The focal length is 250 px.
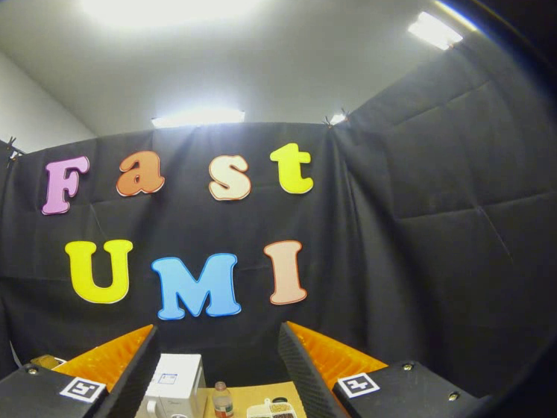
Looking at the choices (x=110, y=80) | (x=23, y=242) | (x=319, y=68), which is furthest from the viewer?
(x=319, y=68)

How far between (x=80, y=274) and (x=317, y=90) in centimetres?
285.9

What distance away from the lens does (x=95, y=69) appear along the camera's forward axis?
1.351 meters

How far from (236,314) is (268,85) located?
244.7 centimetres

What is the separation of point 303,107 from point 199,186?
91.68 inches

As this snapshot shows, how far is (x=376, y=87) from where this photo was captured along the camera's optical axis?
2366 millimetres

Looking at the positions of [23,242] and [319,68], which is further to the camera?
[319,68]

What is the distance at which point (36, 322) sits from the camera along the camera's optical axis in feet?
1.663

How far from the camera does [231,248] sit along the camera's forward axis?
0.912 meters

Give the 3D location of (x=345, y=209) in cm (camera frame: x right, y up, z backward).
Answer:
(31.2, 0.2, -107.4)

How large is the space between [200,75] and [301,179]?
177.3 cm

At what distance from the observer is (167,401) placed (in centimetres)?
33.4

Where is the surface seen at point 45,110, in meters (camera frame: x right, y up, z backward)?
(-2.115, 1.214, -1.278)

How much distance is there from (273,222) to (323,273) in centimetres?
32.9

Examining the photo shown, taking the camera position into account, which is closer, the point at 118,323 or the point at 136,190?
the point at 118,323

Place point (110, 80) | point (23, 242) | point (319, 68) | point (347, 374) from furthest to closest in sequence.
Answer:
1. point (319, 68)
2. point (110, 80)
3. point (23, 242)
4. point (347, 374)

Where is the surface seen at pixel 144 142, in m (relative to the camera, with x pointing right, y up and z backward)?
(-0.615, 0.377, -0.971)

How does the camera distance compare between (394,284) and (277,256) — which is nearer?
(394,284)

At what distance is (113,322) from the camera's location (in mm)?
665

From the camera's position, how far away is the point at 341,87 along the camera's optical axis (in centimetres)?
238.8

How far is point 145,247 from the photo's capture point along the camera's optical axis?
813 millimetres

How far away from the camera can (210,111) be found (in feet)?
8.481

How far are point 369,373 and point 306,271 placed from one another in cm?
92.1
